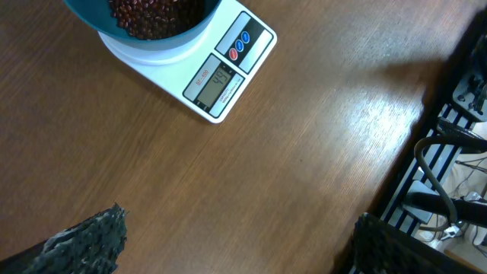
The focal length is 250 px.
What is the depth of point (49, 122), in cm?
31.1
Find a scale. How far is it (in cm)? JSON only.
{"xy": [203, 71], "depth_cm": 31.9}
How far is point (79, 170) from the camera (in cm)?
31.3
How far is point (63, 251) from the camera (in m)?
0.06
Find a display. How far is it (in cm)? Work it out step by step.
Position in the image: (215, 86)
Opposite edges: (203, 103), (225, 71)
Size in pixels = sqrt((225 - 203)**2 + (103 - 71)**2) = 39 px
True size ~ 5.0 cm
Depth = focal length * true size / size in pixels = 250 * 5.0 / 39 = 32.1 cm
